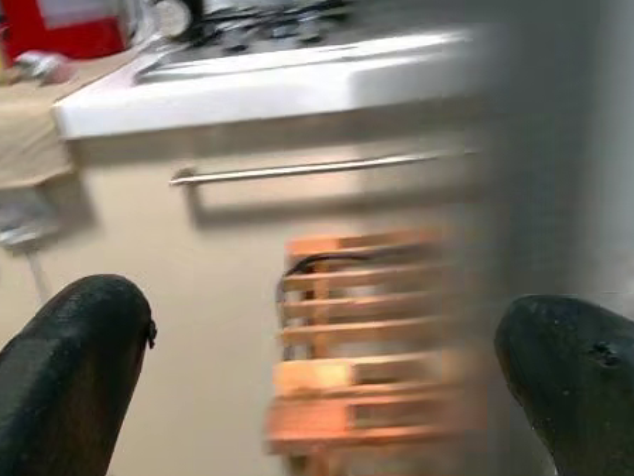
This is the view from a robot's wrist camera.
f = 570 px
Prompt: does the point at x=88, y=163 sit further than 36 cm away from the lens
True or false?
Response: True

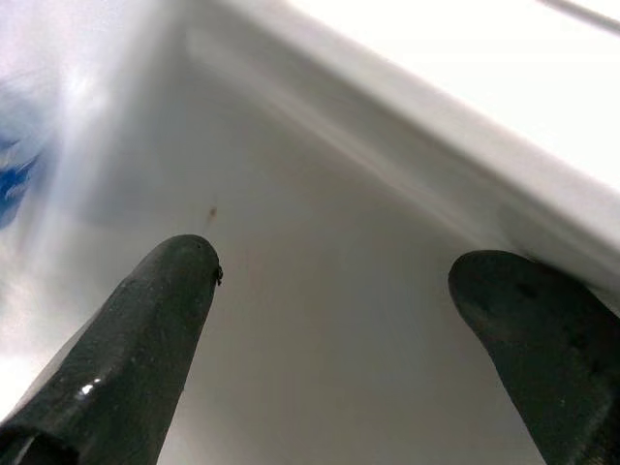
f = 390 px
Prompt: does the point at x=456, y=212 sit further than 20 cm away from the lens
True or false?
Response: False

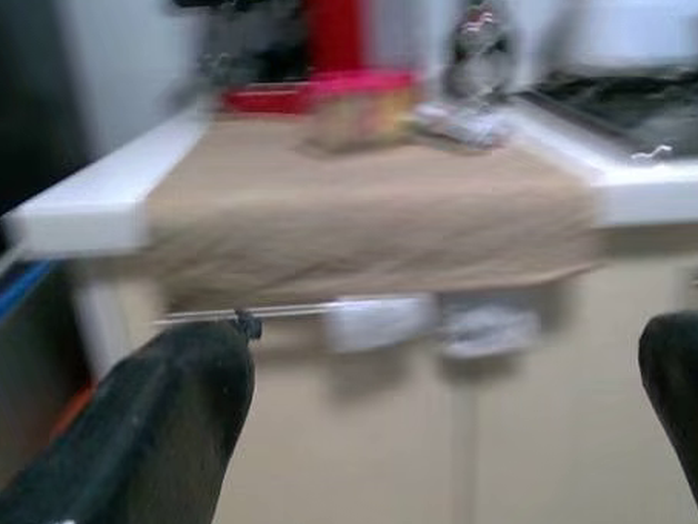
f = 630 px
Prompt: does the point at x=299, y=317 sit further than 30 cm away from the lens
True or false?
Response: True

